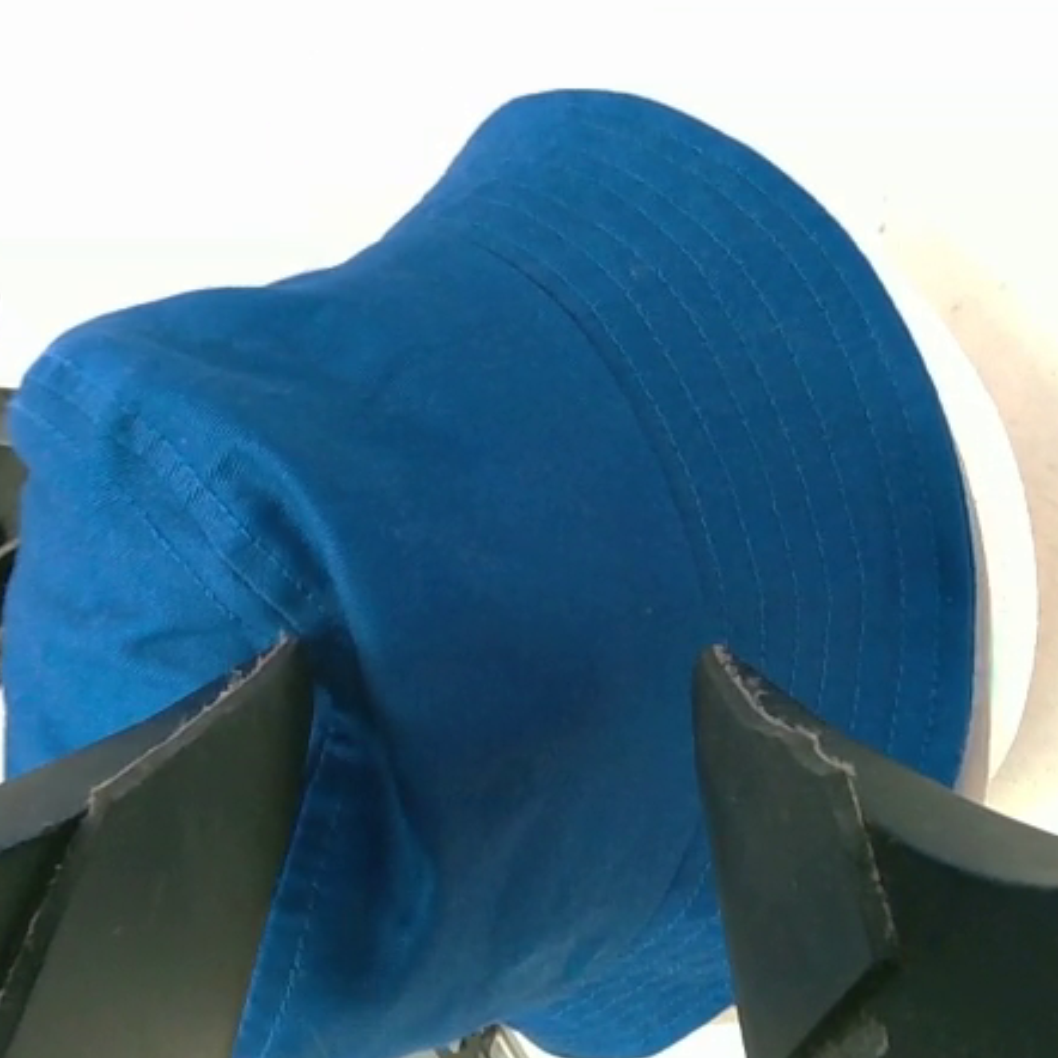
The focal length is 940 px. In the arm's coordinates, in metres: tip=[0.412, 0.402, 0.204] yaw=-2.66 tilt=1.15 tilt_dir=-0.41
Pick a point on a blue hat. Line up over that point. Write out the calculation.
Blue hat: at (599, 427)
Going straight down, the gripper lands at: (499, 666)
Offset right in the image ≈ -0.006 m, after correcting for the viewing angle (in raw pixels, the point is right of the landing spot)
Offset up in the image ≈ 0.039 m
Image right, in the arm's axes = (cos(yaw), sin(yaw)) = (cos(-2.66), sin(-2.66)) = (-0.886, -0.463)
Image up, in the arm's axes = (-sin(yaw), cos(yaw)) = (0.463, -0.886)
Move = offset right × image right + offset up × image up = -0.006 × (-0.886, -0.463) + 0.039 × (0.463, -0.886) = (0.023, -0.032) m
Target = tip + move = (0.412, 0.402) + (0.023, -0.032) = (0.435, 0.370) m
Distance to move = √(0.023² + (-0.032)²) = 0.039 m
Lined up already (within 0.02 m)? 0.039 ≥ 0.02, so no
